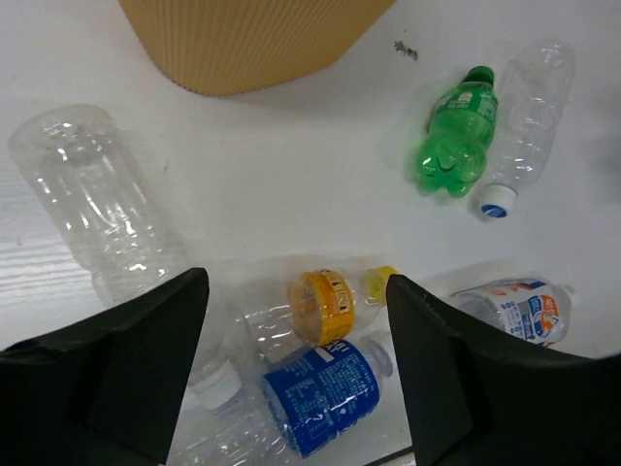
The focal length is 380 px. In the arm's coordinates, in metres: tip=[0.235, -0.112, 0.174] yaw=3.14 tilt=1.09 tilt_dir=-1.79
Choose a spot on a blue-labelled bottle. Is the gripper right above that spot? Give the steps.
Blue-labelled bottle: pixel (319, 394)
Where the gripper would land: (224, 289)
Gap right in the image ≈ 0.057 m
Gap up in the image ≈ -0.071 m
Image right, in the arm's axes = (cos(yaw), sin(yaw)) = (cos(3.14), sin(3.14)) = (-1.000, 0.002)
Image up, in the arm's axes = (-sin(yaw), cos(yaw)) = (-0.002, -1.000)
Move = gap right * image right + gap up * image up = 0.057 * (-1.000, 0.002) + (-0.071) * (-0.002, -1.000) = (-0.057, 0.071) m
Goal = tip + move = (0.235, -0.112) + (-0.057, 0.071) = (0.178, -0.041) m
Distance to move = sqrt((-0.057)^2 + 0.071^2) = 0.091 m
Lined up (within 0.02 m)? 0.091 >= 0.02, so no
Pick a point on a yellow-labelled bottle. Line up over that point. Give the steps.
Yellow-labelled bottle: pixel (325, 307)
Where the gripper would land: (224, 289)
Gap right in the image ≈ 0.062 m
Gap up in the image ≈ -0.013 m
Image right, in the arm's axes = (cos(yaw), sin(yaw)) = (cos(3.14), sin(3.14)) = (-1.000, 0.002)
Image up, in the arm's axes = (-sin(yaw), cos(yaw)) = (-0.002, -1.000)
Move = gap right * image right + gap up * image up = 0.062 * (-1.000, 0.002) + (-0.013) * (-0.002, -1.000) = (-0.062, 0.013) m
Goal = tip + move = (0.235, -0.112) + (-0.062, 0.013) = (0.173, -0.099) m
Distance to move = sqrt((-0.062)^2 + 0.013^2) = 0.063 m
Already lined up (within 0.02 m)? 0.063 >= 0.02, so no
